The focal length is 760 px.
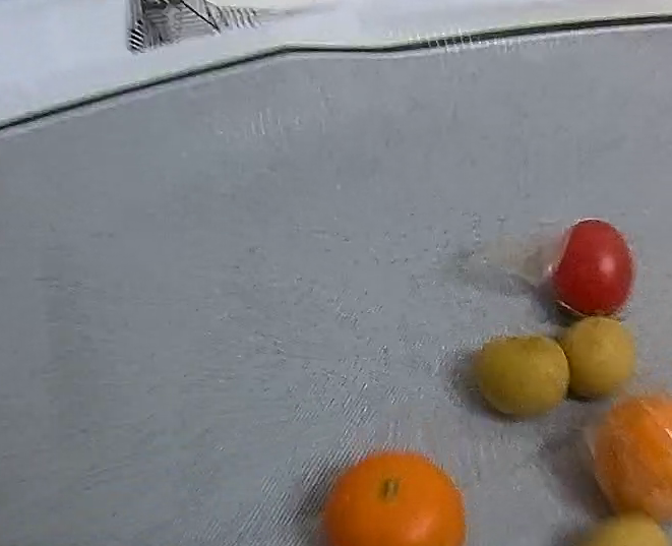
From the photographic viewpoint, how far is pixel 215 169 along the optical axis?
0.970 feet

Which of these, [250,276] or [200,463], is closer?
[200,463]

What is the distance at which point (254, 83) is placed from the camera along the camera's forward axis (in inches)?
12.98

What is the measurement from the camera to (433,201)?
0.287 meters

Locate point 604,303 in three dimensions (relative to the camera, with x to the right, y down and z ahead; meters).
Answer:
(0.090, 0.008, 0.243)

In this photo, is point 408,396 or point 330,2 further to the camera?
point 330,2

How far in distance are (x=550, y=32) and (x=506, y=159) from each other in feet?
0.337

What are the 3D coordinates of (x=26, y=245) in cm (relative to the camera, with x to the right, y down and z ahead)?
(-11.6, -1.3, 27.0)

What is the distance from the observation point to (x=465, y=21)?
1.190 feet

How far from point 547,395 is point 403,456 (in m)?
0.056

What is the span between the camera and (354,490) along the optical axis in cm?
18.7

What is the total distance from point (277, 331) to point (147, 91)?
0.149 metres

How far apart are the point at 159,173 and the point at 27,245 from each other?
0.194 ft

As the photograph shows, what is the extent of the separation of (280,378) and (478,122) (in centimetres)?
15.0

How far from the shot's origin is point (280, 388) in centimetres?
23.2

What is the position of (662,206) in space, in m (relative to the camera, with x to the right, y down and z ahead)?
(0.133, -0.031, 0.290)

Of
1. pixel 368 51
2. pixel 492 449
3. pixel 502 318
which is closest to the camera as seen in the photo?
pixel 492 449

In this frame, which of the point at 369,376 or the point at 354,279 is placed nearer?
the point at 369,376

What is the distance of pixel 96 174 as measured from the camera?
29.5 centimetres

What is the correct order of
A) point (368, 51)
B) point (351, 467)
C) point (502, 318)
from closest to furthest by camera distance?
point (351, 467) → point (502, 318) → point (368, 51)

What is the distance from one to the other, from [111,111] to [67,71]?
0.048 m

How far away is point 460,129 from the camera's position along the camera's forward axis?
12.33 inches

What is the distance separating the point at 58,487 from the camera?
207 mm
